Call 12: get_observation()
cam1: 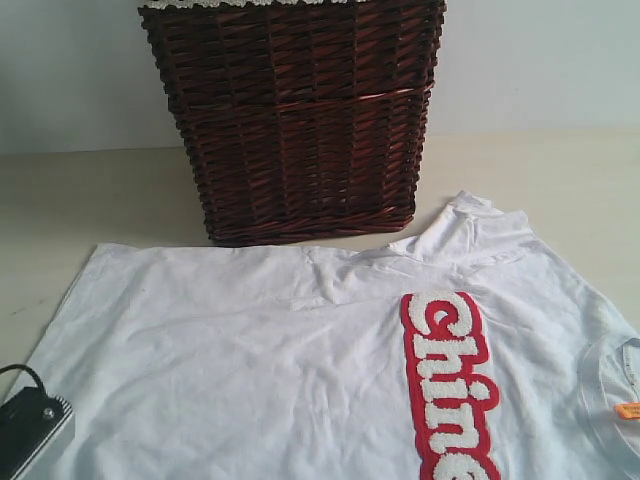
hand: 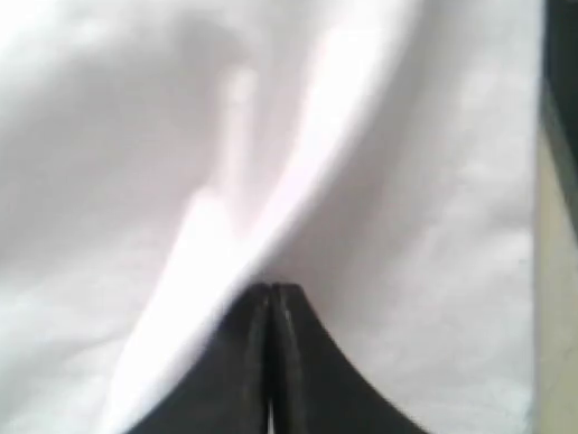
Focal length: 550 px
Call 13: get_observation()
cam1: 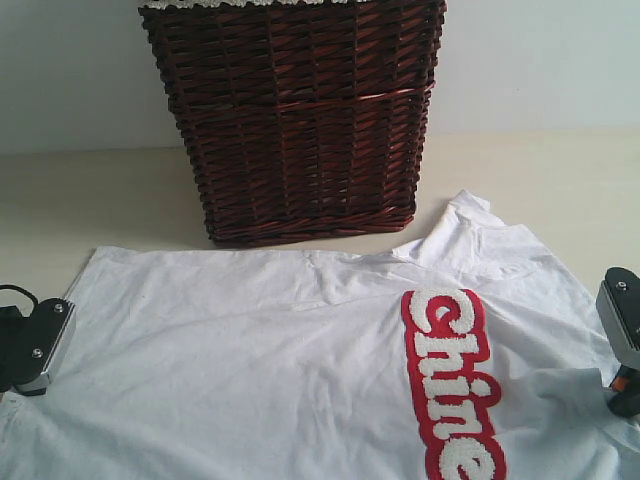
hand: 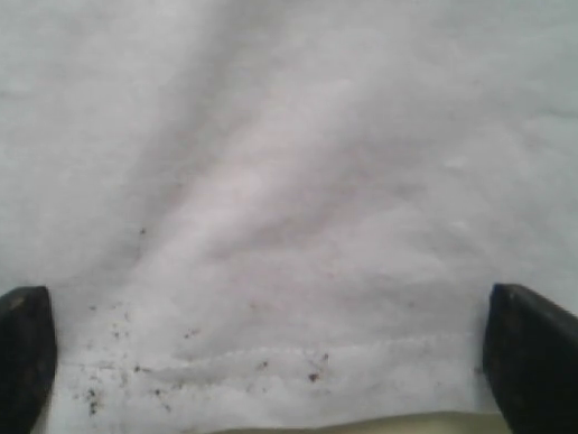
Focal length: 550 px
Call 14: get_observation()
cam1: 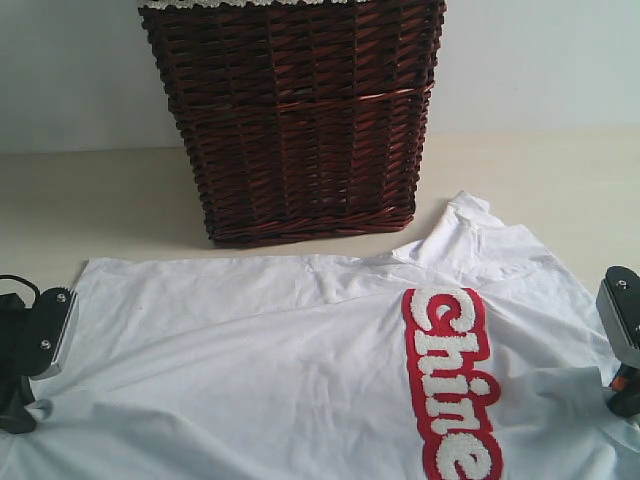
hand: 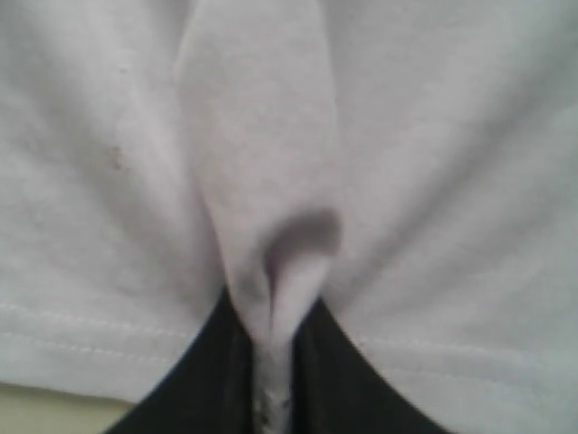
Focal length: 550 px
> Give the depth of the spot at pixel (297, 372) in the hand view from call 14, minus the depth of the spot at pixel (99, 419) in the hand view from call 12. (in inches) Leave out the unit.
-1.6
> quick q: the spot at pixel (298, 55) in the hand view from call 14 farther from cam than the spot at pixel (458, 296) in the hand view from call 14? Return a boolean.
false
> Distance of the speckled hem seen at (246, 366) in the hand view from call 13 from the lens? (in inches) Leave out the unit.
4.8
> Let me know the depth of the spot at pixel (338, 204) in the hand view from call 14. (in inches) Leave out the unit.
4.7
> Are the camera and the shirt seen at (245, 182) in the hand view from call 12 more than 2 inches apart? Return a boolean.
true
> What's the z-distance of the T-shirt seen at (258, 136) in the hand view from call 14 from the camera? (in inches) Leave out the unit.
4.5
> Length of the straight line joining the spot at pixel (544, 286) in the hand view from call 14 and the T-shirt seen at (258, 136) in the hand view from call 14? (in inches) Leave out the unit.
3.0
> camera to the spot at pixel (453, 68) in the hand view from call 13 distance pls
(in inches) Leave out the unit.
4.3
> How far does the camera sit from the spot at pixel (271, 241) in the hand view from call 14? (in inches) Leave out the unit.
4.7
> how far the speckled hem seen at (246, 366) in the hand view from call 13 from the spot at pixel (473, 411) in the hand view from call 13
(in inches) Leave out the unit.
1.9
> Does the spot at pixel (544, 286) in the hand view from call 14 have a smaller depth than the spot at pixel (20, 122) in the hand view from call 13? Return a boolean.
false
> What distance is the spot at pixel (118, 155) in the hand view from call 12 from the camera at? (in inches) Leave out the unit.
4.9
